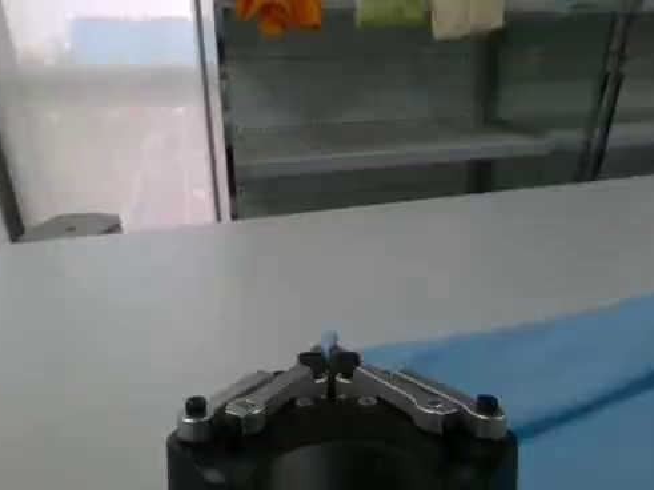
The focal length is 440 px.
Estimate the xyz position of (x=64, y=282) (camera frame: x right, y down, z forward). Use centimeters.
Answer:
(-23.3, 3.4, 37.4)

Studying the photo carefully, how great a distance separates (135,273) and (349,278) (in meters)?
0.196

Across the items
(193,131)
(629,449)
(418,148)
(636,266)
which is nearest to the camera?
(629,449)

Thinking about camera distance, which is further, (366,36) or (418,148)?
(366,36)

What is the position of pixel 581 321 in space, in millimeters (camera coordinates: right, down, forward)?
(180, 55, 321)

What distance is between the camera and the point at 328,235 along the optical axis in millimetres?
479

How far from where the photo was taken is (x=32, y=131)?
4.546 feet

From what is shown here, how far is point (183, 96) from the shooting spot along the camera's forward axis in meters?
1.450

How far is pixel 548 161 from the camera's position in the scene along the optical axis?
1.347 metres

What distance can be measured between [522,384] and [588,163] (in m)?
1.165

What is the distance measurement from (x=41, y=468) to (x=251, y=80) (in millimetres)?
1268

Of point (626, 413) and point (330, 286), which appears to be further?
point (330, 286)

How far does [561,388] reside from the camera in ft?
0.847

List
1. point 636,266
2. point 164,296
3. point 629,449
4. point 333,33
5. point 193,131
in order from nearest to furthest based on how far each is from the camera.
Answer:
point 629,449, point 164,296, point 636,266, point 333,33, point 193,131

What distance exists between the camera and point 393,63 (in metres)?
1.433

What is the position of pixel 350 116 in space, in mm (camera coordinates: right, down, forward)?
(77, -424, 1466)

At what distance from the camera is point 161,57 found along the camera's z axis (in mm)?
1391

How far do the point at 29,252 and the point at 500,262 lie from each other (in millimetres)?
464

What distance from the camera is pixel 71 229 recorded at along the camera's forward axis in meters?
1.308

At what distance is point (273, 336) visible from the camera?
1.013 feet

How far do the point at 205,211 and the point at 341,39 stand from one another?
0.761 m

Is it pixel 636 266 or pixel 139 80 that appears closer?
pixel 636 266

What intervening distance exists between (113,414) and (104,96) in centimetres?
143.1
